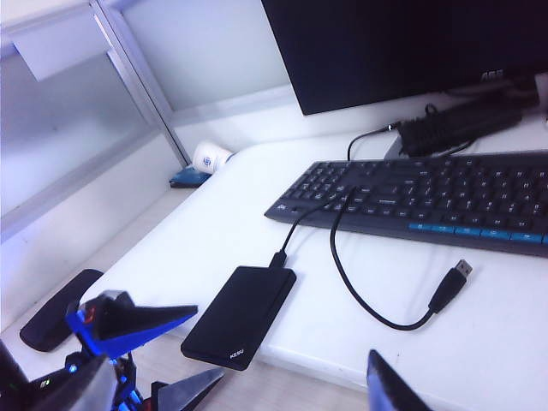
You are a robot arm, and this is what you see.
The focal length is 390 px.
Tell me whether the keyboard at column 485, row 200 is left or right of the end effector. right
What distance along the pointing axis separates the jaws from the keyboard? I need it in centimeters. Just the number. 26.8
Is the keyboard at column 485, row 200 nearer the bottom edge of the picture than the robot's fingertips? no
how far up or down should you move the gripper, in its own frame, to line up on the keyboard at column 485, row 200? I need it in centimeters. 11.4 down
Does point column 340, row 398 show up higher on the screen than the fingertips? no
